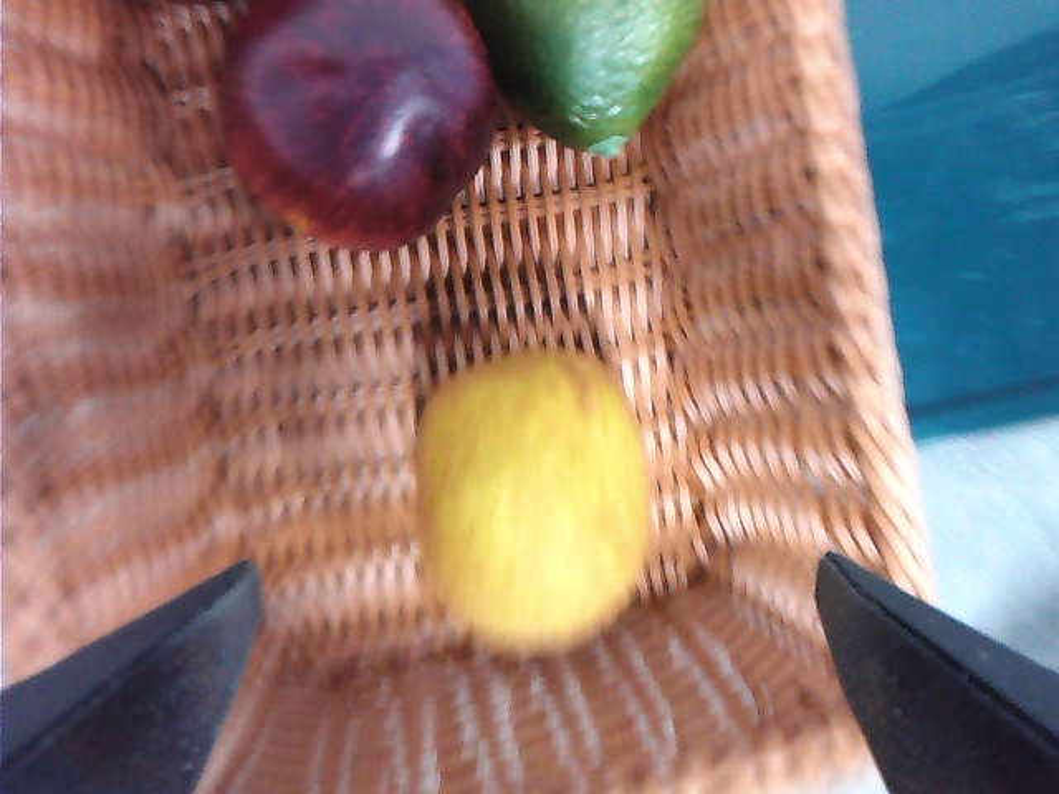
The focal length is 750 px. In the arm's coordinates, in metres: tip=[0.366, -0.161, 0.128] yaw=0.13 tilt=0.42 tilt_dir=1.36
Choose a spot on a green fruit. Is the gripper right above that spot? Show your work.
Green fruit: at (586, 66)
Where the gripper would land: (518, 538)
Gap right in the image ≈ 0.016 m
Gap up in the image ≈ 0.107 m
Image right, in the arm's axes = (cos(yaw), sin(yaw)) = (cos(0.13), sin(0.13)) = (0.992, 0.130)
Image up, in the arm's axes = (-sin(yaw), cos(yaw)) = (-0.130, 0.992)
Move = gap right · image right + gap up · image up = 0.016 · (0.992, 0.130) + 0.107 · (-0.130, 0.992) = (0.002, 0.108) m
New position = tip + move = (0.366, -0.161) + (0.002, 0.108) = (0.368, -0.053) m
Distance to move = √(0.002² + 0.108²) = 0.108 m
Lined up (within 0.02 m)? 0.108 ≥ 0.02, so no
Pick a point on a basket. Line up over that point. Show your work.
Basket: at (219, 373)
Where the gripper would land: (518, 538)
Gap right in the image ≈ -0.075 m
Gap up in the image ≈ 0.040 m
Image right, in the arm's axes = (cos(yaw), sin(yaw)) = (cos(0.13), sin(0.13)) = (0.992, 0.130)
Image up, in the arm's axes = (-sin(yaw), cos(yaw)) = (-0.130, 0.992)
Move = gap right · image right + gap up · image up = -0.075 · (0.992, 0.130) + 0.040 · (-0.130, 0.992) = (-0.080, 0.030) m
New position = tip + move = (0.366, -0.161) + (-0.080, 0.030) = (0.286, -0.131) m
Distance to move = √((-0.080)² + 0.030²) = 0.085 m
Lined up already (within 0.02 m)? 0.085 ≥ 0.02, so no
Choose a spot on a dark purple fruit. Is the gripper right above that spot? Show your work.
Dark purple fruit: at (358, 100)
Where the gripper would land: (518, 538)
Gap right in the image ≈ -0.033 m
Gap up in the image ≈ 0.091 m
Image right, in the arm's axes = (cos(yaw), sin(yaw)) = (cos(0.13), sin(0.13)) = (0.992, 0.130)
Image up, in the arm's axes = (-sin(yaw), cos(yaw)) = (-0.130, 0.992)
Move = gap right · image right + gap up · image up = -0.033 · (0.992, 0.130) + 0.091 · (-0.130, 0.992) = (-0.045, 0.086) m
New position = tip + move = (0.366, -0.161) + (-0.045, 0.086) = (0.321, -0.075) m
Distance to move = √((-0.045)² + 0.086²) = 0.097 m
Lined up (within 0.02 m)? 0.097 ≥ 0.02, so no
